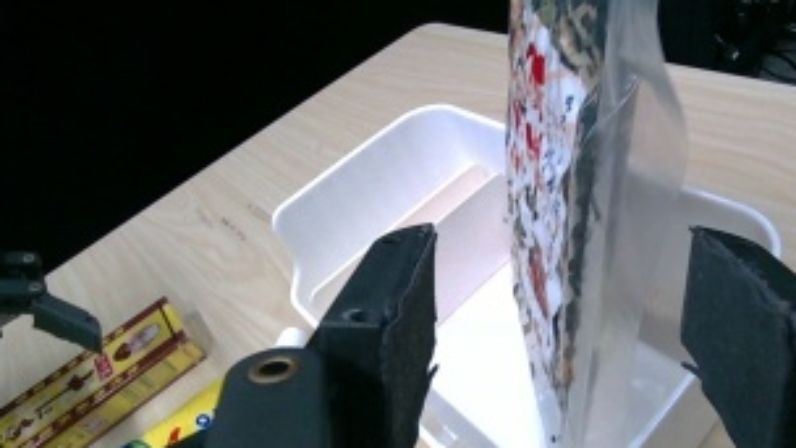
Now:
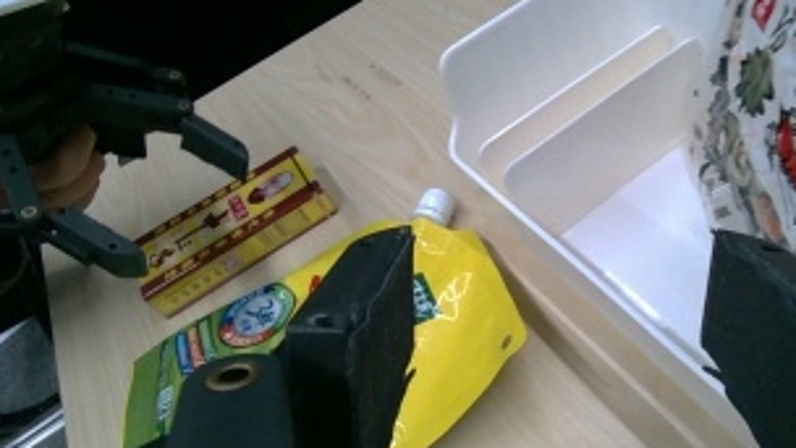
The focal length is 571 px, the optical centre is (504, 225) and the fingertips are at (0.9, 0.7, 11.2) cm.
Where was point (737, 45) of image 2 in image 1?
[513, 185]
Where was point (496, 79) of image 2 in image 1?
[331, 225]
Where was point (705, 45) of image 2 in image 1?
[508, 177]
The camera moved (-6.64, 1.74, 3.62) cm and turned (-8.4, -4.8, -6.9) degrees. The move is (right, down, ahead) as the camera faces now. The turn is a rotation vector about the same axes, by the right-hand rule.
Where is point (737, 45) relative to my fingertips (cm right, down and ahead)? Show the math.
In image 1: (513, 185)
Lens distortion: small
Without the rotation = (513, 185) rotated by (8.4, 4.8, 6.9) degrees = (572, 103)
Parallax in x = 572 − 737 = -165 px
Pixels from centre = 572 − 504 = 68 px
Depth = (focal length × move right − pixels from centre × move ahead) ÷ parallax = (571 × (-6.64) − 68 × 3.62) ÷ (-165) = (-3791.44 − 246.16) ÷ (-165) = -4037.6 ÷ (-165) = 24.5 cm
Right of the camera = (x − centre x) × depth ÷ focal length = (737 − 504) × 24.5 ÷ 571 = 10.0 cm
Down from the camera = (y − centre y) × depth ÷ focal length = (45 − 225) × 24.5 ÷ 571 = -7.7 cm
From the fingertips = (right, down, depth) − fingertips = (10.0, -7.7, 24.5) − (0.9, 0.7, 11.2) = (9.1, -8.4, 13.3) cm
Between the fingers? no
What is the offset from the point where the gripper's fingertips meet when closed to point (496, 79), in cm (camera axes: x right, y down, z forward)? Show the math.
In image 1: (331, 225)
Lens distortion: small
Without the rotation = (331, 225) rotated by (8.4, 4.8, 6.9) degrees = (386, 124)
Parallax in x = 386 − 496 = -110 px
Pixels from centre = 386 − 504 = -118 px
Depth = (focal length × move right − pixels from centre × move ahead) ÷ parallax = (571 × (-6.64) − (-118) × 3.62) ÷ (-110) = (-3791.44 − (-427.16)) ÷ (-110) = -3364.28 ÷ (-110) = 30.6 cm
Right of the camera = (x − centre x) × depth ÷ focal length = (496 − 504) × 30.6 ÷ 571 = -0.4 cm
Down from the camera = (y − centre y) × depth ÷ focal length = (79 − 225) × 30.6 ÷ 571 = -7.8 cm
From the fingertips = (right, down, depth) − fingertips = (-0.4, -7.8, 30.6) − (0.9, 0.7, 11.2) = (-1.3, -8.5, 19.4) cm
Between the fingers? no
